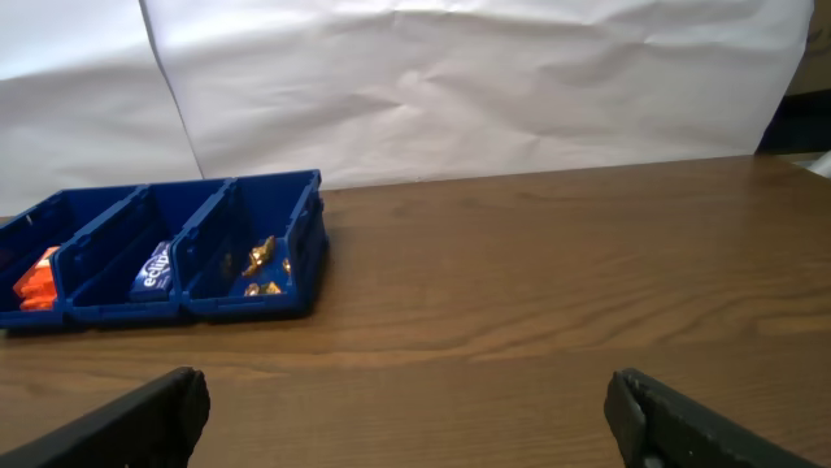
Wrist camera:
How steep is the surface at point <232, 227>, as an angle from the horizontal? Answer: 87 deg.
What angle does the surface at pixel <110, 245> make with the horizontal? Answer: 86 deg.
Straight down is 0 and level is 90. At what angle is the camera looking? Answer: 60 deg.
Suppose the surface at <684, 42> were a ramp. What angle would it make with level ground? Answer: 89 deg.
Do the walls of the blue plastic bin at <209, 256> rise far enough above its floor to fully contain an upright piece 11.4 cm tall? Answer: No.
